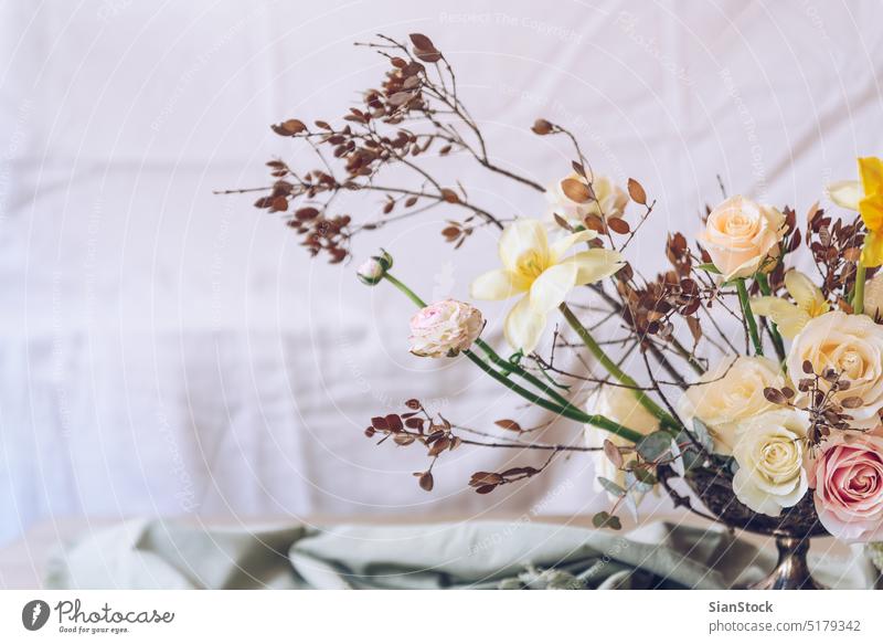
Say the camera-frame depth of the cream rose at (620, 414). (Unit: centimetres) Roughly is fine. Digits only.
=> 101
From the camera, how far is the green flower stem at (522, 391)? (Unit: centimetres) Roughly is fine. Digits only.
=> 100
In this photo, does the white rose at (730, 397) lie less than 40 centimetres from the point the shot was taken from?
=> No
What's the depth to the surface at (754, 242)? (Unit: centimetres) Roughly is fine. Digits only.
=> 91
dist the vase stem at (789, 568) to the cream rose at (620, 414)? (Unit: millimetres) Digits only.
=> 171
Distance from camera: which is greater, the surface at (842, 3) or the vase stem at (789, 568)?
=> surface at (842, 3)
